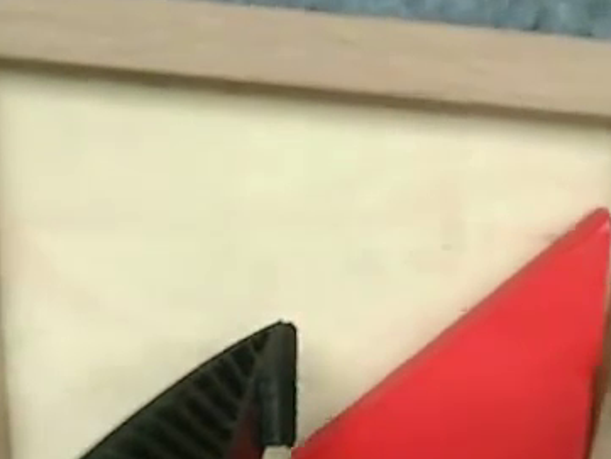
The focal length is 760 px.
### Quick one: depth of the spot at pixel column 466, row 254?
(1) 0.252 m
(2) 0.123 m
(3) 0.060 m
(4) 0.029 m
2

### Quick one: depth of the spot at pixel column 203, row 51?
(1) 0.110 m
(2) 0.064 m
1

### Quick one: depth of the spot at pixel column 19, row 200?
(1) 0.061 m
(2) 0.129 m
2

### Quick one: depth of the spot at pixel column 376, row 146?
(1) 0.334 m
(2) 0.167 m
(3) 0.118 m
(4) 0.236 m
3

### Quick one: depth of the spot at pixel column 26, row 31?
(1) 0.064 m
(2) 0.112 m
2

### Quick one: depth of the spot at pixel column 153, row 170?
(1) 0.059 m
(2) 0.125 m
2

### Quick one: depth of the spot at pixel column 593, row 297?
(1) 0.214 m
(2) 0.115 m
2

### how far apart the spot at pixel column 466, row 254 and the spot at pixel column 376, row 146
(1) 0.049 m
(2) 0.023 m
2

